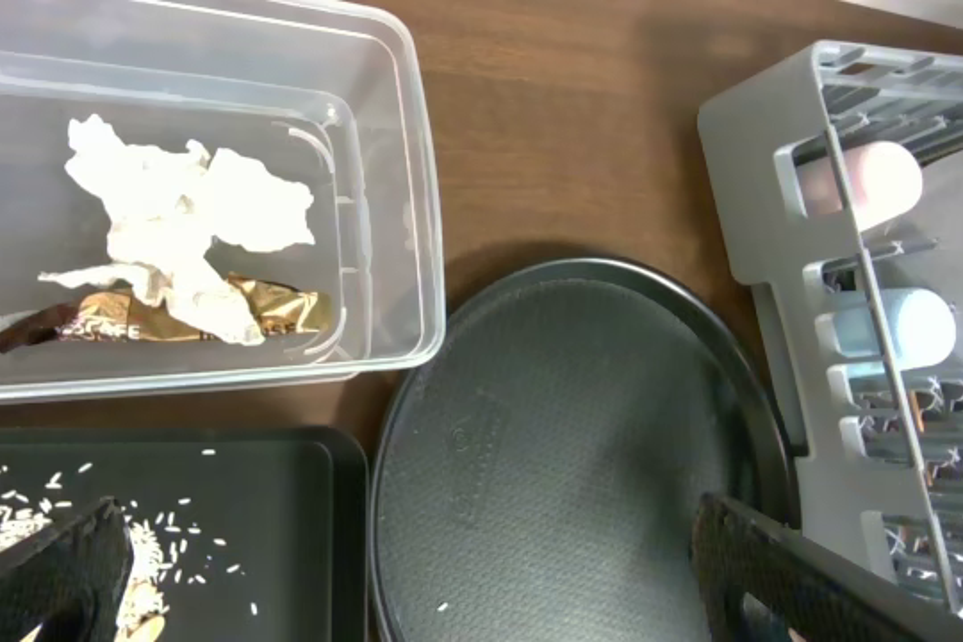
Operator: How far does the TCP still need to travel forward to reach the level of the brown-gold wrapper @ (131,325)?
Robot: 0.193 m.
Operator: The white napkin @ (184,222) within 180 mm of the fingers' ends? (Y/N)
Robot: N.
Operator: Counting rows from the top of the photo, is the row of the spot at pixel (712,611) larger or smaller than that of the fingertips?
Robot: Larger.
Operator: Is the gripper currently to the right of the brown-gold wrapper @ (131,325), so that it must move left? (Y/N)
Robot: Y.
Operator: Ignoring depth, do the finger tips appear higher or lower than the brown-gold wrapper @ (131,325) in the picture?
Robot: Lower.
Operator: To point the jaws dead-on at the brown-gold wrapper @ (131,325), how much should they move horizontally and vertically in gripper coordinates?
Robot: Left 0.145 m and down 0.059 m.
